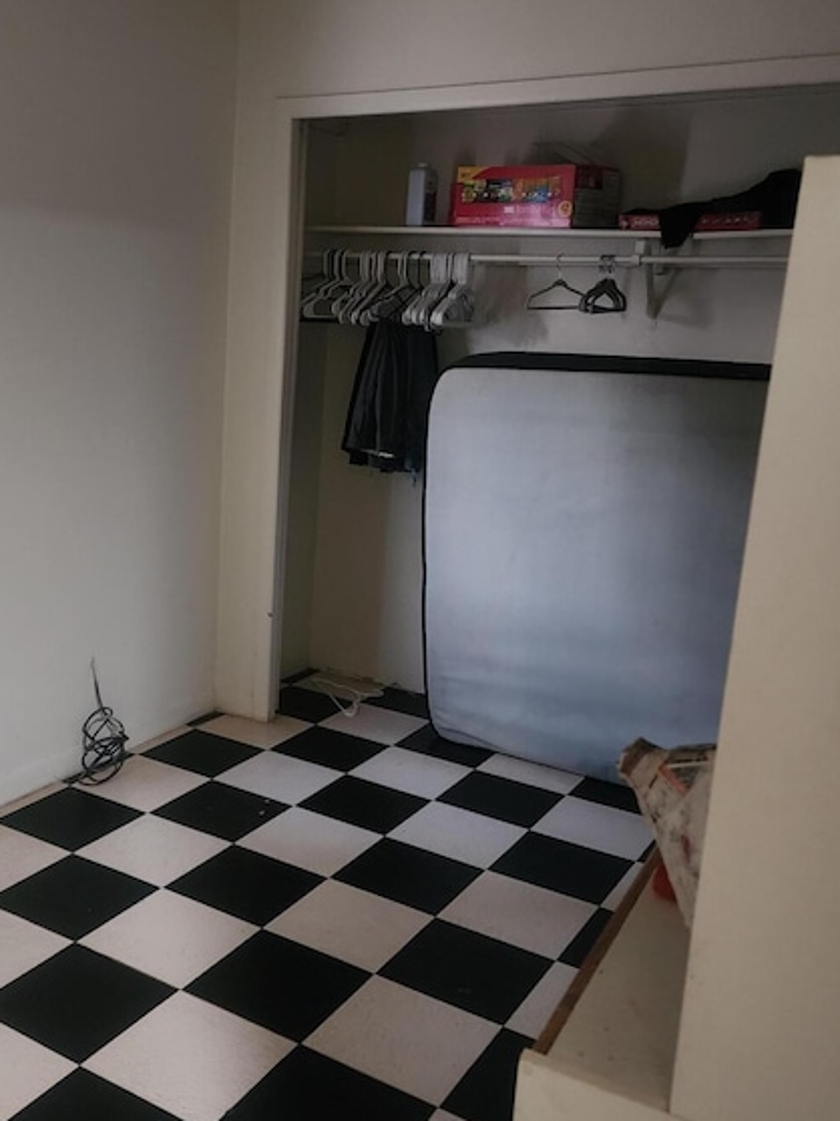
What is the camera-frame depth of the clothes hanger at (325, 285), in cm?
402.0
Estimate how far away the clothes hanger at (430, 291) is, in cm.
381.1
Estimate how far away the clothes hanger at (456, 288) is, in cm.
377.7
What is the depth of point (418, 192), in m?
3.826
